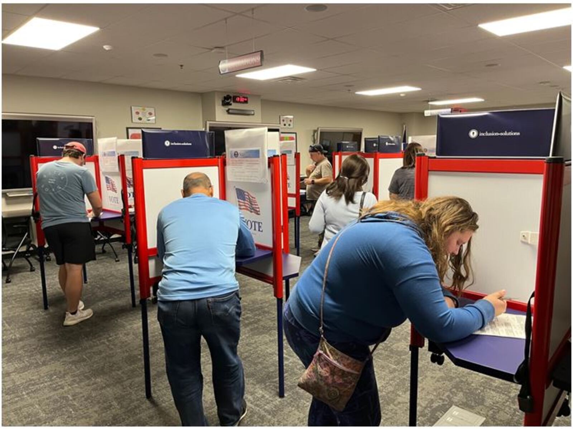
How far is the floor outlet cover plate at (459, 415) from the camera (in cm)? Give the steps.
Opposite edges: (437, 420), (485, 420)
Real size ≈ 23.0 cm
Size in the image = 485 - 437 = 48 px
Focal length ≈ 430 px
Distance = focal length × real size / size in the image = 430 × 23.0 / 48 = 206.0 cm
